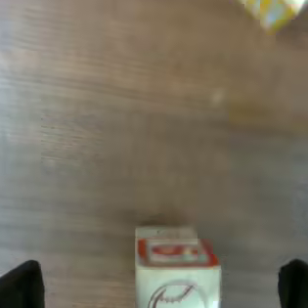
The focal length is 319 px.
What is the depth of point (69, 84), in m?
0.15
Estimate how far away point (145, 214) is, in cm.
16.3
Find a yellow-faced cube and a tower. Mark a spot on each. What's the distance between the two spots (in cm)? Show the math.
Yellow-faced cube: pixel (274, 3), depth ≈ 13.9 cm
Tower: pixel (176, 290), depth ≈ 10.6 cm
Offset in the image plane ≈ 12.2 cm
Depth offset = 13.9 - 10.6 = 3.3 cm
Total distance = sqrt(offset in the image plane^2 + depth offset^2) = sqrt(12.2^2 + 3.3^2) = 12.6 cm
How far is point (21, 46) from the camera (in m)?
0.15
